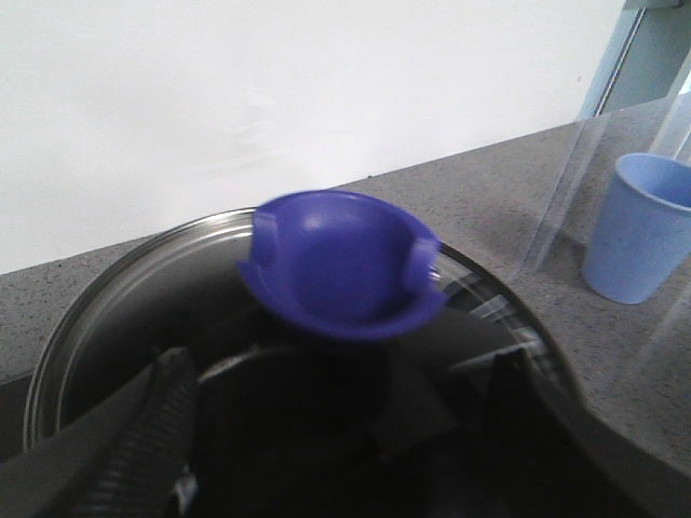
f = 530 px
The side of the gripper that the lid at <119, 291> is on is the left.
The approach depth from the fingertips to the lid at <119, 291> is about 80 mm.
